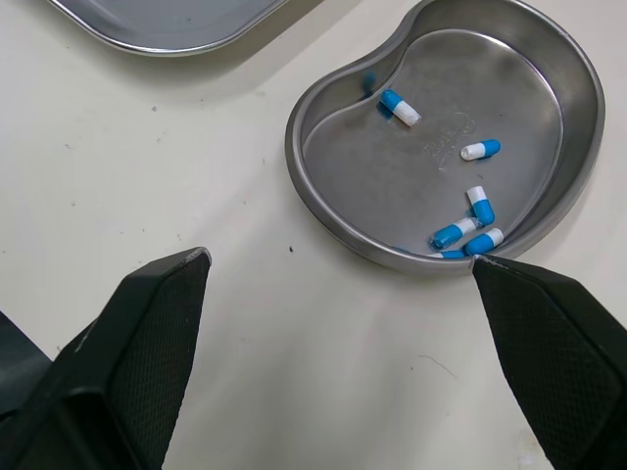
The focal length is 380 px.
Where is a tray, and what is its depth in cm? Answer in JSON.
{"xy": [488, 69], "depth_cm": 20.6}
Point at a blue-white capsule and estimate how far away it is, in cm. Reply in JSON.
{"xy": [482, 208], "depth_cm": 17.0}
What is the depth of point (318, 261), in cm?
16.0
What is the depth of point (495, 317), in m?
0.092
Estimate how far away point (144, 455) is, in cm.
6.3
